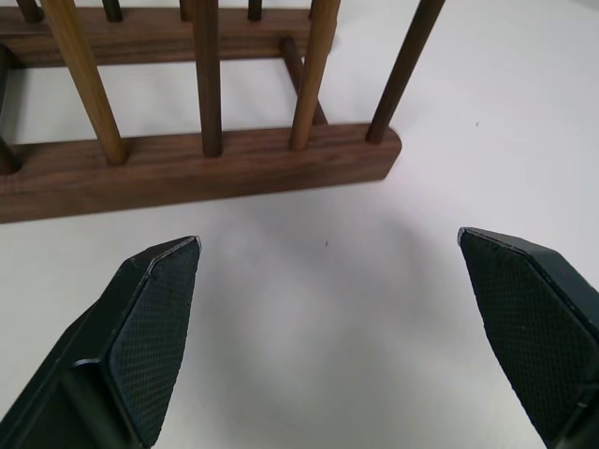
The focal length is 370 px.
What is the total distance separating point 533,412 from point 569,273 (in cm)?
2.8

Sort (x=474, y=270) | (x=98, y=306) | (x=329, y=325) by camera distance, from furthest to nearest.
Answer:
(x=329, y=325)
(x=474, y=270)
(x=98, y=306)

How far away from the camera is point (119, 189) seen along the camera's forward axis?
5.54 inches

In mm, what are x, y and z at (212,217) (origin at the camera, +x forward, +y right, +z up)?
(153, -34, 3)

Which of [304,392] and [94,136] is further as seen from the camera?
[94,136]

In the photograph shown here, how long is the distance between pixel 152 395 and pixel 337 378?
0.072 m

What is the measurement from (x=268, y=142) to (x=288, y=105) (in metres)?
0.052

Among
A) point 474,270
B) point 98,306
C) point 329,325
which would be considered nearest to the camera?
point 98,306

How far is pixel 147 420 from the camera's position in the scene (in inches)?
2.62

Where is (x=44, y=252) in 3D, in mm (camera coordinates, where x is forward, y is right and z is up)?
(133, -91, -10)

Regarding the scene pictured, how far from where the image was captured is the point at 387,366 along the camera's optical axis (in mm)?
127

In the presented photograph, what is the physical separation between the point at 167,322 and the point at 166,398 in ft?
0.050

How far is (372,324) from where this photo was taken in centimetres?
13.5

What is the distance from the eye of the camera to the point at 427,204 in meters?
0.171

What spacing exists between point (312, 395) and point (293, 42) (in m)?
0.186

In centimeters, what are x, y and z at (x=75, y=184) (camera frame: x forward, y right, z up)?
(13.5, -8.0, 1.5)

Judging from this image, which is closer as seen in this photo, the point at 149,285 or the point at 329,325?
the point at 149,285

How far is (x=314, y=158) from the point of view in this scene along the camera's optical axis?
0.157 m

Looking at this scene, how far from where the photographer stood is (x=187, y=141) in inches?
6.04

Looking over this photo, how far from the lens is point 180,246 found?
8.9cm

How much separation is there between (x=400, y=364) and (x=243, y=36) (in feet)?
0.616

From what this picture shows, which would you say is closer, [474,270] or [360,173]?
[474,270]

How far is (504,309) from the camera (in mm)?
81
